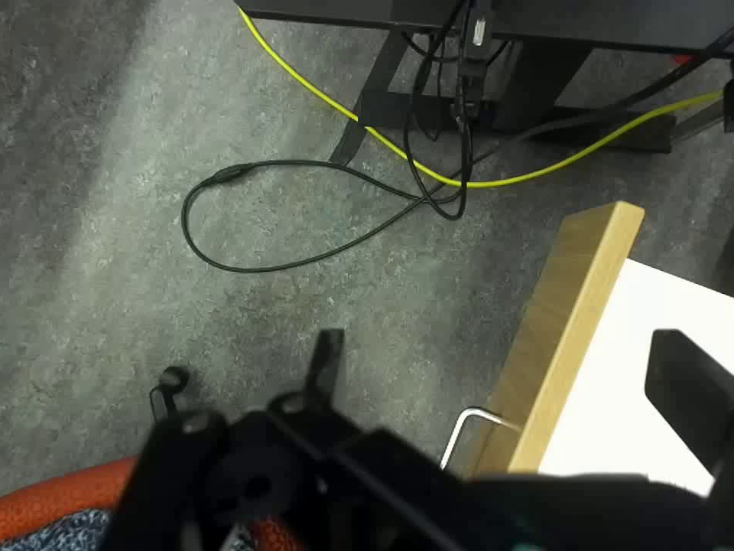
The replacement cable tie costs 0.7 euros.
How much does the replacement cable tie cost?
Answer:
0.7 euros
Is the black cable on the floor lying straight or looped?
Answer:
The black cable is lying in a loop on the floor.
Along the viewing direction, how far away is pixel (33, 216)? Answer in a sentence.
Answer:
The distance from the camera to pixel (33, 216) comes out to 1.34 m.
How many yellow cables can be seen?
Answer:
One
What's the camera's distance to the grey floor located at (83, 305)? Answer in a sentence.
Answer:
Relative to the camera, the grey floor located at (83, 305) sits at a depth of 1.33 m.
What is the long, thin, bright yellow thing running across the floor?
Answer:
A cable
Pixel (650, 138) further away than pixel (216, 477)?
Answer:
yes
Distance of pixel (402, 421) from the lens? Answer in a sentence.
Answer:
The z-distance from the camera to pixel (402, 421) is 1.21 m.
